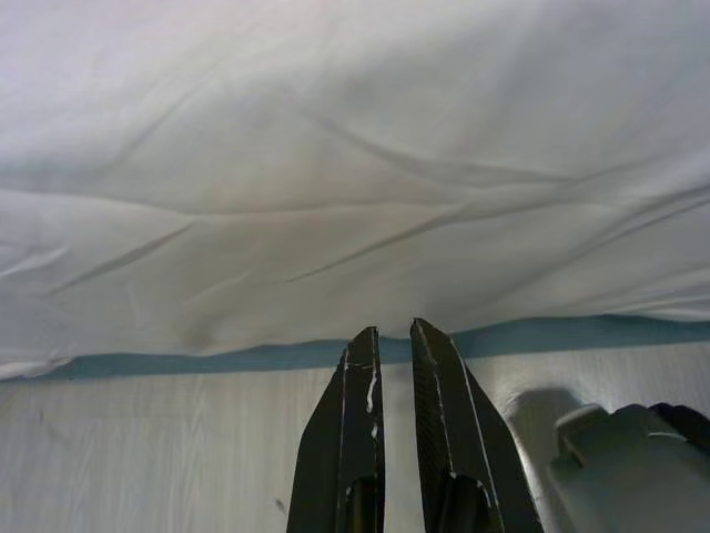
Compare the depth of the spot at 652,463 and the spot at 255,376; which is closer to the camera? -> spot at 652,463
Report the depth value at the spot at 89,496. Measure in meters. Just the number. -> 0.670
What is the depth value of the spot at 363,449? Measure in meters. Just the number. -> 0.071
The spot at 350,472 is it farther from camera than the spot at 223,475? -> No
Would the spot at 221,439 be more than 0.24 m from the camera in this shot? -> Yes
